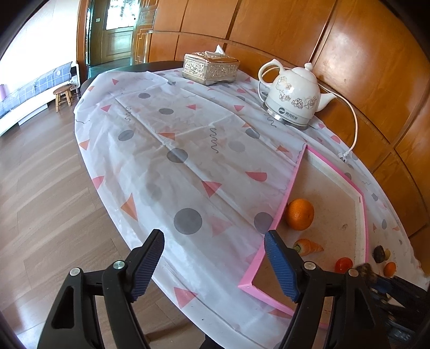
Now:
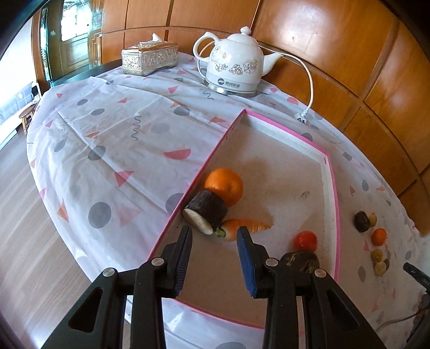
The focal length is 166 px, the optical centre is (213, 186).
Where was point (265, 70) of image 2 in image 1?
[319, 107]
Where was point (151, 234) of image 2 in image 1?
[243, 246]
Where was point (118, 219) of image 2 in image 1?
[210, 228]
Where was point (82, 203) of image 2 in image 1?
[164, 205]
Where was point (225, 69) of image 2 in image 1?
[288, 100]
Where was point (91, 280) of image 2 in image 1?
[161, 284]
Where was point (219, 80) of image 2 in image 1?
[280, 109]
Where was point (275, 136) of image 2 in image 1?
[325, 173]
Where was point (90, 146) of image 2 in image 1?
[167, 146]
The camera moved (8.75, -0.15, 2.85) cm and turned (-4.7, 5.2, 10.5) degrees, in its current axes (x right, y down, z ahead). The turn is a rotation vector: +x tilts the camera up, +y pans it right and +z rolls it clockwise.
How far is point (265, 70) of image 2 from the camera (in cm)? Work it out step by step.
In image 1: (319, 107)
Lens distortion: too large to triangulate
Depth ~ 33.4 cm
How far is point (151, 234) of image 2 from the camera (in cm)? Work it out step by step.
In image 1: (243, 246)
Lens distortion: too large to triangulate
Depth ~ 15.1 cm
